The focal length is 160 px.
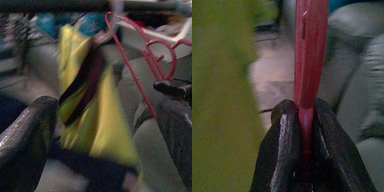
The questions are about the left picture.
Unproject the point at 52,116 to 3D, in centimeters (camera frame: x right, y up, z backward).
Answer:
(-2.3, -1.1, -8.8)

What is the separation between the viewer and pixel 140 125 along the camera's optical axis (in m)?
0.716

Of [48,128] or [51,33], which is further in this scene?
[51,33]

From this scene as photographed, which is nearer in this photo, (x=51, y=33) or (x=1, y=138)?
(x=1, y=138)

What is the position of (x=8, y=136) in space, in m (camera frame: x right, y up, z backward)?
(-0.033, -0.015, -0.061)

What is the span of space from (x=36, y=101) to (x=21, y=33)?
3.665 feet

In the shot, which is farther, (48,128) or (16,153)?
(48,128)

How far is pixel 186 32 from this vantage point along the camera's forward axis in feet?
2.173

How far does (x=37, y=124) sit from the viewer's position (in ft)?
0.225

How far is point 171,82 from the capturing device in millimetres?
274

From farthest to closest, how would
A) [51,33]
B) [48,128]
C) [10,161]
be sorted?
[51,33] > [48,128] > [10,161]

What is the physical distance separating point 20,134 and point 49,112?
0.022m

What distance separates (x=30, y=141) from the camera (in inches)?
2.50

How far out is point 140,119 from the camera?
27.85 inches

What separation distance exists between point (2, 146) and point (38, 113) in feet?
0.067

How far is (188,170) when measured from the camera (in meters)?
0.070

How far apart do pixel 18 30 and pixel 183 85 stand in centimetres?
108.6

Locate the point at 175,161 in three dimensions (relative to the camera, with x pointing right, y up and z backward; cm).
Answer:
(3.9, -3.2, -8.0)

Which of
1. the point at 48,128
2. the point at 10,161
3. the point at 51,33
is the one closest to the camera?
the point at 10,161

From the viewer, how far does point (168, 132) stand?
0.284 ft

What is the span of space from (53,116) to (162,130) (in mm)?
63

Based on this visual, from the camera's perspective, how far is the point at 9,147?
5.7 cm

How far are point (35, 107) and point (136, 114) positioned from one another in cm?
66.9
